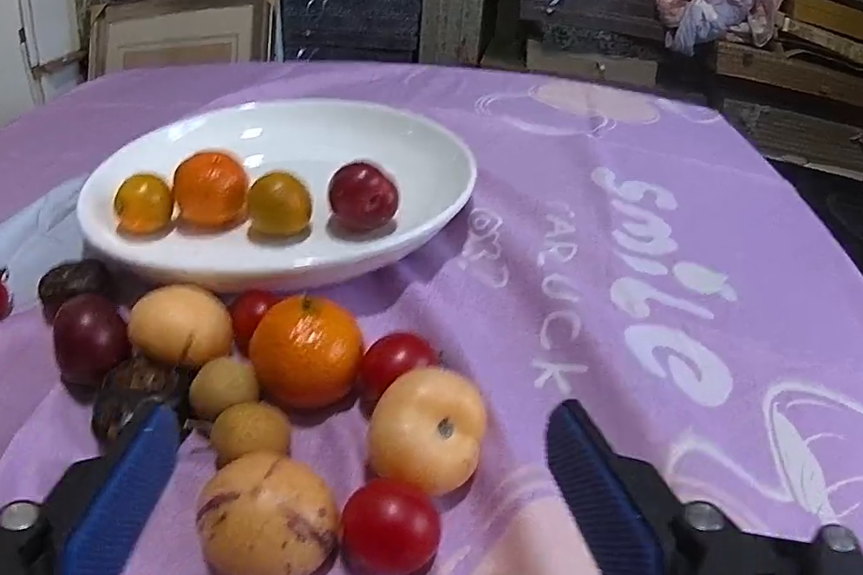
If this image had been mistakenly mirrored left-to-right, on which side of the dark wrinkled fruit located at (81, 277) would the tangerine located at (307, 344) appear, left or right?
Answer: left
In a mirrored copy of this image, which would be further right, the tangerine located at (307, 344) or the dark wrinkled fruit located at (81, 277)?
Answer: the dark wrinkled fruit
